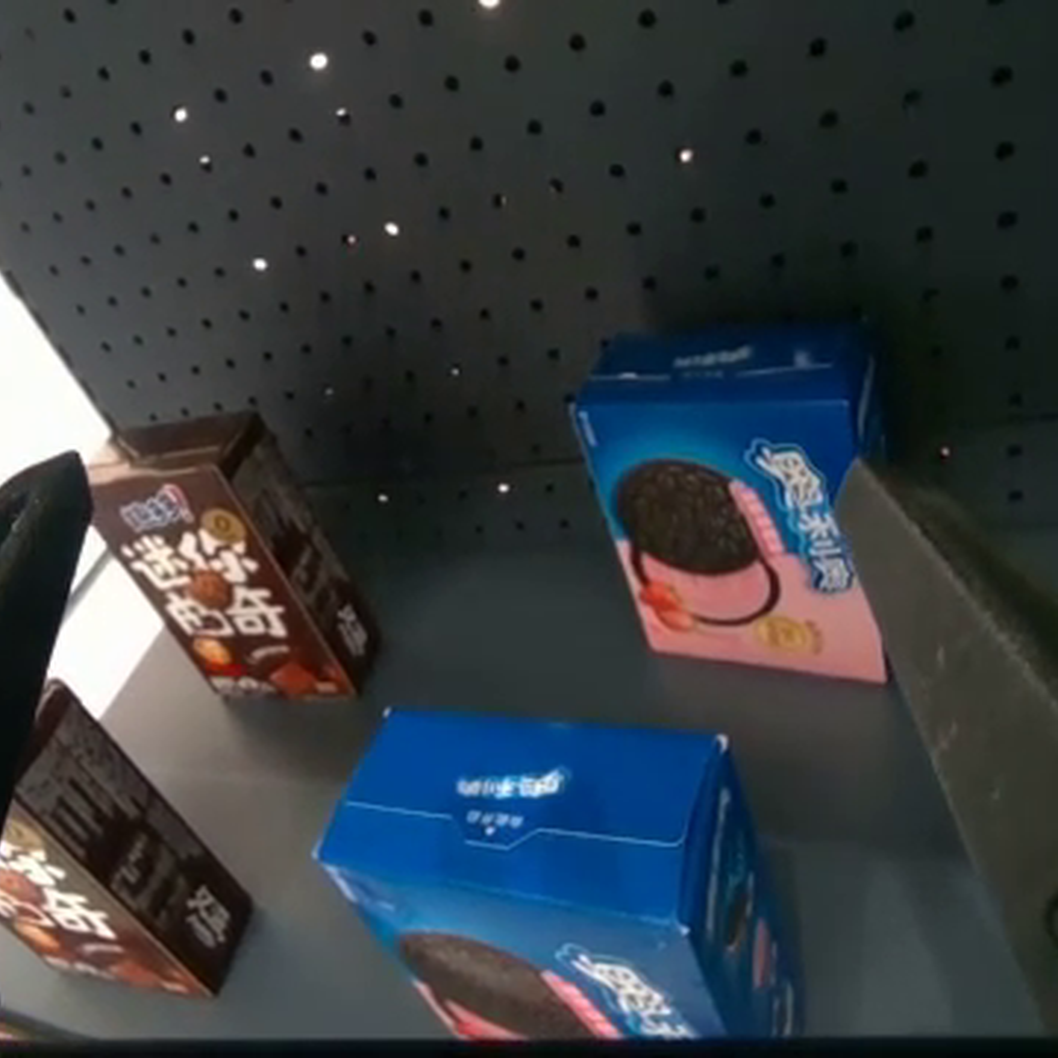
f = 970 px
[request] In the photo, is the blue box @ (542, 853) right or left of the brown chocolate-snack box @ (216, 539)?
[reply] right
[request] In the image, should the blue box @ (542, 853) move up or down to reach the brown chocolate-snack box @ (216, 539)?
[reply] up
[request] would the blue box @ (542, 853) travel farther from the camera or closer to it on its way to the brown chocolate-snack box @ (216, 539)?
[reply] farther
